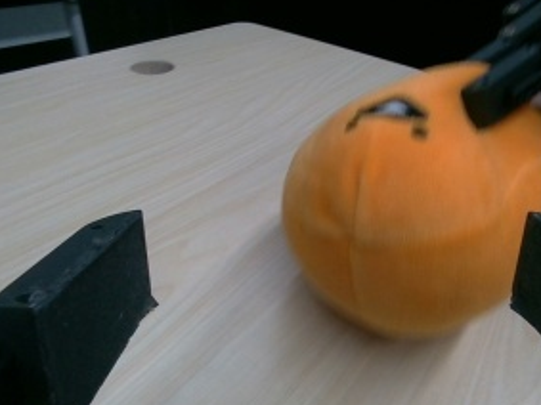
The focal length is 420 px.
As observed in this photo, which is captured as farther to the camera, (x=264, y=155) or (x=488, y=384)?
(x=264, y=155)

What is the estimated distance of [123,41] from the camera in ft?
6.79

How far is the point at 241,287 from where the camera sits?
9.05 inches

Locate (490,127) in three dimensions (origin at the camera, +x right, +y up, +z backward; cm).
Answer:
(9.5, 3.3, -17.4)

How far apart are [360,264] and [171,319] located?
4.13 inches

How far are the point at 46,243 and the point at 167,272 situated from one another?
0.08 m

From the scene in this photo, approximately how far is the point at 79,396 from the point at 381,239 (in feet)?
0.37

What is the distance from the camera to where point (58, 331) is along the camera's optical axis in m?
0.06

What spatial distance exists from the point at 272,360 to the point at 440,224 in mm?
101

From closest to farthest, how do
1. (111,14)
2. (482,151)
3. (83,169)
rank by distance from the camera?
(482,151) < (83,169) < (111,14)

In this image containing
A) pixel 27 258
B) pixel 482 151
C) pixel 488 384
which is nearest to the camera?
pixel 482 151

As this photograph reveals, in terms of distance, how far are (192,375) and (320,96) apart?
333 mm

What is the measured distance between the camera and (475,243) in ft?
0.50

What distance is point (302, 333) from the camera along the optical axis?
207 mm

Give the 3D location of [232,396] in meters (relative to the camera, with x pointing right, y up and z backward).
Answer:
(-0.016, -0.084, -0.181)

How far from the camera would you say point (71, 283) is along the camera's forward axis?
0.07m

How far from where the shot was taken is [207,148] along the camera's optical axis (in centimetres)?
34.9

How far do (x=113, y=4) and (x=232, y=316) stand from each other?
2.12 metres

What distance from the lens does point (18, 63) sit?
1.88 meters

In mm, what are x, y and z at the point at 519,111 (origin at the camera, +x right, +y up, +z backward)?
(113, 41, -182)

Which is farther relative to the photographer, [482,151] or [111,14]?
[111,14]

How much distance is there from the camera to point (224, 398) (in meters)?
0.18

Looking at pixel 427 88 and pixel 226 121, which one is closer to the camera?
pixel 427 88
